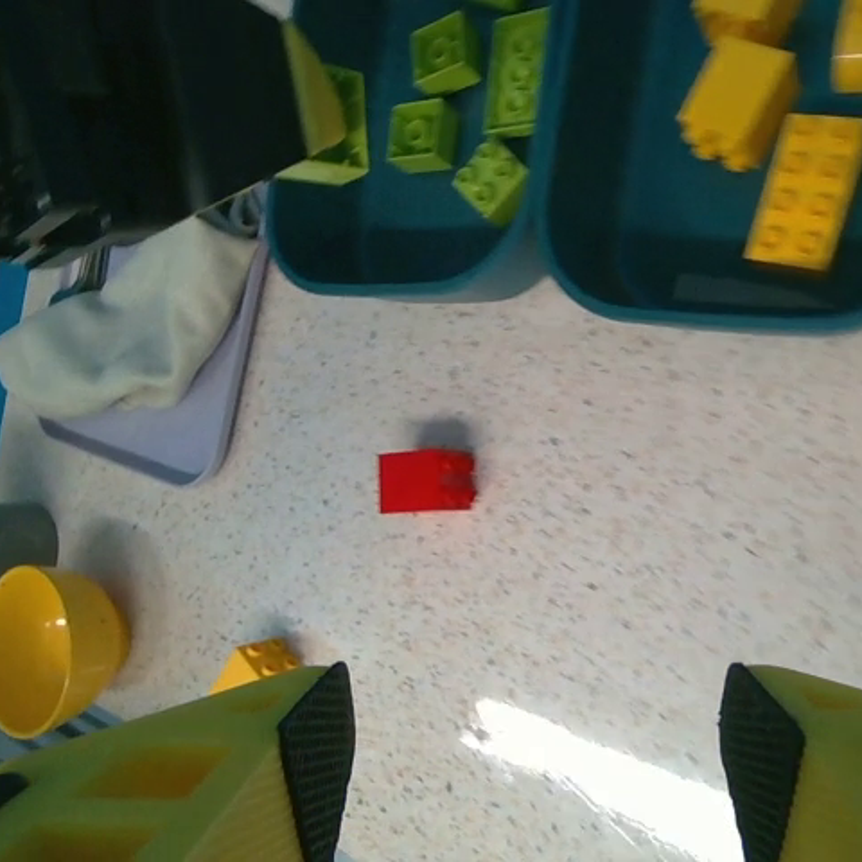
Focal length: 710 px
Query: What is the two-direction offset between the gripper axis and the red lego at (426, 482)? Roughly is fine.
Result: Move 5 centimeters left and 10 centimeters down.
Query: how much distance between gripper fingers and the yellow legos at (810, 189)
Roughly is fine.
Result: 27 centimeters from the fingertips.
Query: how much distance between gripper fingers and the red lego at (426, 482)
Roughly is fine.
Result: 27 centimeters from the fingertips.
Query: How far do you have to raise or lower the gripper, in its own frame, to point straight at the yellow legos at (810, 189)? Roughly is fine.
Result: You'd move 4 centimeters up.
